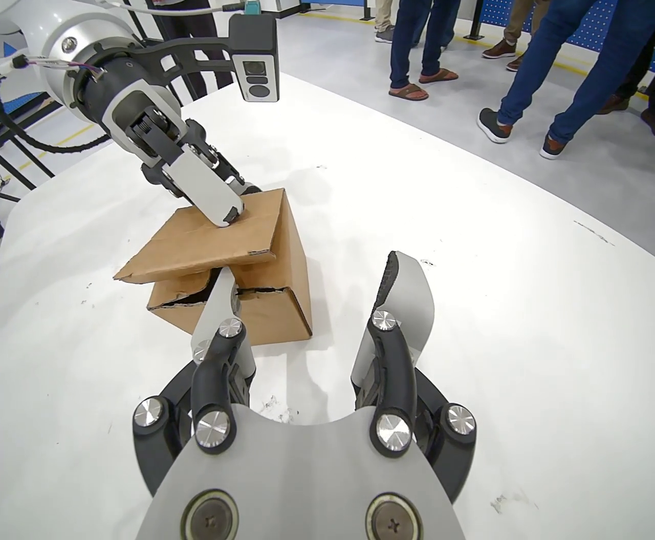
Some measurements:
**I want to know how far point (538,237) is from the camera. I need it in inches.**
approximately 8 inches

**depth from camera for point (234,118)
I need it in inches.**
approximately 17 inches

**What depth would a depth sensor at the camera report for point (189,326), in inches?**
approximately 6 inches

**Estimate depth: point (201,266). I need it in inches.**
approximately 5 inches

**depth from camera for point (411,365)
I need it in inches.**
approximately 3 inches

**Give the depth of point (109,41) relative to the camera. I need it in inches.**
approximately 6 inches

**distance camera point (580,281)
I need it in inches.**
approximately 7 inches

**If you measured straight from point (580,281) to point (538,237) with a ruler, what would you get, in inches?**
approximately 2 inches

